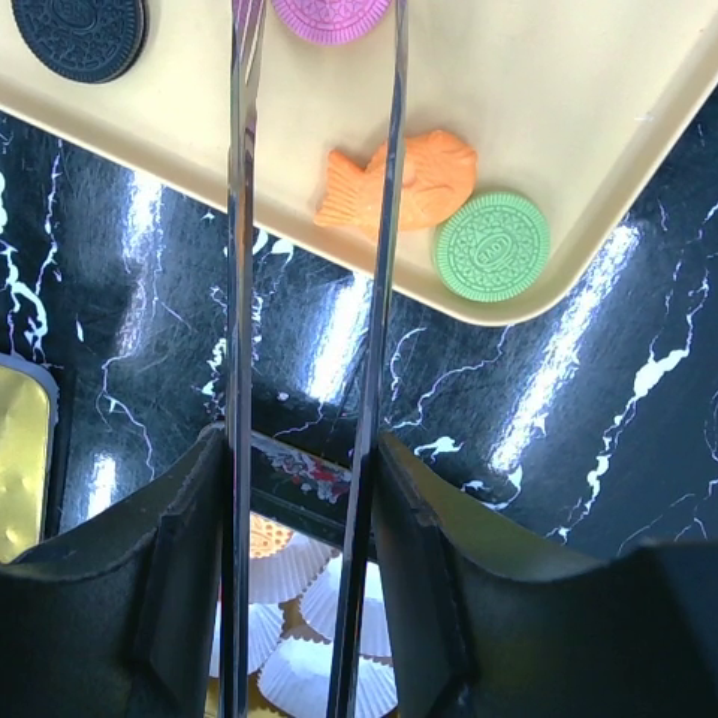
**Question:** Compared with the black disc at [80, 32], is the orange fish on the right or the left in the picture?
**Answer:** right

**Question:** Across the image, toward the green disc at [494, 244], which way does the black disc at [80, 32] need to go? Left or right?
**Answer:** right

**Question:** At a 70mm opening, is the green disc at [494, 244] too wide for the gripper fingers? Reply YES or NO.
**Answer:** NO

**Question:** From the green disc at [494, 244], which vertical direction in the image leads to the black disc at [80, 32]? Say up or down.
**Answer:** up

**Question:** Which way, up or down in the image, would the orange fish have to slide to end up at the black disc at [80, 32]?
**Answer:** up

